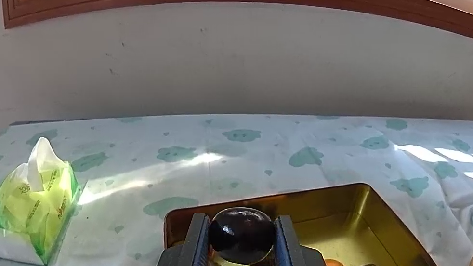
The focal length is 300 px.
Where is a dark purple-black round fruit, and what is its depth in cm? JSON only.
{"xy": [241, 236], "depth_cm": 11.1}
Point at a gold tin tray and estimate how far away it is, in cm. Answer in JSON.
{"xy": [378, 205], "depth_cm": 30.9}
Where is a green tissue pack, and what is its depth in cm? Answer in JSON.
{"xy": [30, 205], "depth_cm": 26.3}
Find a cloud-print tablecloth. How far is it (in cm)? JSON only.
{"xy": [287, 151], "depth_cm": 48.2}
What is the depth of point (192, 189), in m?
0.39
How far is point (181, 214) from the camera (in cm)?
28.7
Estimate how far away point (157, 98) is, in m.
0.70
